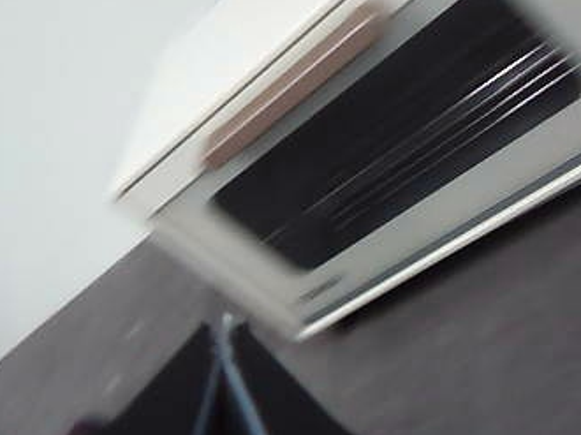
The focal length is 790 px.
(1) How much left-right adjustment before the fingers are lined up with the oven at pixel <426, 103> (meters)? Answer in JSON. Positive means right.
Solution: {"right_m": 0.110}
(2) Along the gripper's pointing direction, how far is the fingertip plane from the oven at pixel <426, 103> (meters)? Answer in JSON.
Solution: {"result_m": 0.308}
